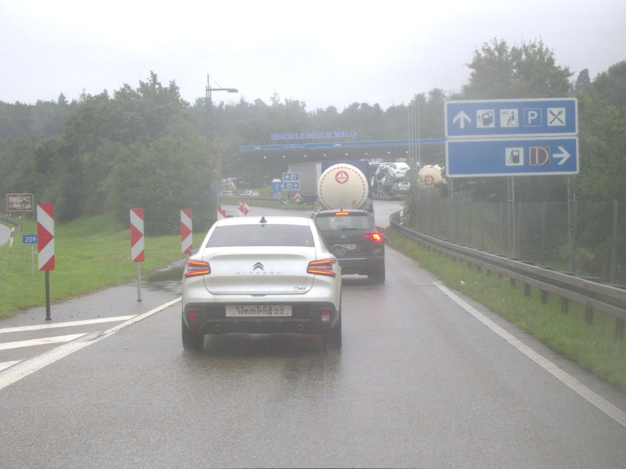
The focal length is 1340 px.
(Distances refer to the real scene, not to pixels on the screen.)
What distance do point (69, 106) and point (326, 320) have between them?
7.82 meters

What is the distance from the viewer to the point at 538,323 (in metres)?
18.4

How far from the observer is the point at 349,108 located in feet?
178

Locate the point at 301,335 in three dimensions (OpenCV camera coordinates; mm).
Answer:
(-113, 1037, 13777)

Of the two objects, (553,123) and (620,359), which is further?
(553,123)

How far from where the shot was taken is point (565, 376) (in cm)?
1282

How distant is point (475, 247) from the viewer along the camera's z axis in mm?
33119

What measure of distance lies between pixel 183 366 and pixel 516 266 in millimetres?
11749

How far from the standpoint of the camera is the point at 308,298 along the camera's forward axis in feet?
45.1

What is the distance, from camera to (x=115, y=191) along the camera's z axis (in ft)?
66.6

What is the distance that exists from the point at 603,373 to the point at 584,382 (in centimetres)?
60

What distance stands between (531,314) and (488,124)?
26378mm

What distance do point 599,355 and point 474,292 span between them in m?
13.0

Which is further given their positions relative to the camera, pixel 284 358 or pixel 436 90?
pixel 436 90

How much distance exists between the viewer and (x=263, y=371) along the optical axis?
13.6 m

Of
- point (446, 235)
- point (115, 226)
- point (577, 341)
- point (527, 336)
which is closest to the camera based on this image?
point (577, 341)

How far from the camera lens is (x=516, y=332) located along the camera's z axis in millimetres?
17752

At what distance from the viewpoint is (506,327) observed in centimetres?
1837

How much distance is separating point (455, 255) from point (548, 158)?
7323mm

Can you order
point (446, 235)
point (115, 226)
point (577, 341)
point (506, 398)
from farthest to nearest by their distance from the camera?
point (446, 235)
point (115, 226)
point (577, 341)
point (506, 398)

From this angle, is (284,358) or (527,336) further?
(527,336)

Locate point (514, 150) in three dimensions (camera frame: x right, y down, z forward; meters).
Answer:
(6.84, -2.84, 45.50)

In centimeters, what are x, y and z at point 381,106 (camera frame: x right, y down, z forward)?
(233, -434, 4579)
